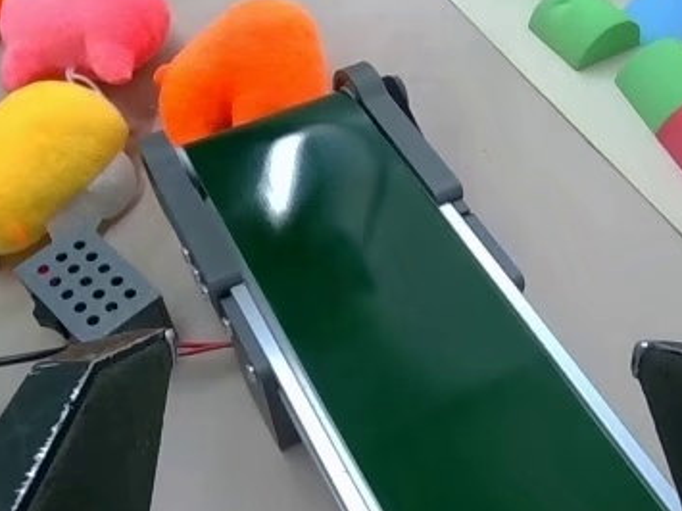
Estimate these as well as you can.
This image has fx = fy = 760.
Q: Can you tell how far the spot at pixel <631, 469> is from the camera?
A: Around 25.0 centimeters.
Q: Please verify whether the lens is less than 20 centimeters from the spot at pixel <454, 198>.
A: No.
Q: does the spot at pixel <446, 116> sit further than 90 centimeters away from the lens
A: No.
